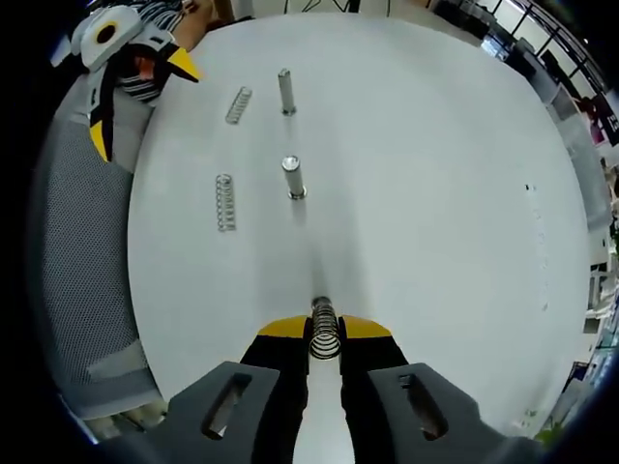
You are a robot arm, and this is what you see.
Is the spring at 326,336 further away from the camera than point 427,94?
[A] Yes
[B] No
[B]
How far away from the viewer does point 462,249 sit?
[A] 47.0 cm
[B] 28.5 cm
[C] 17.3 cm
[C]
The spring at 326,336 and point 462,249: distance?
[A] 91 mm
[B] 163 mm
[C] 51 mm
[B]
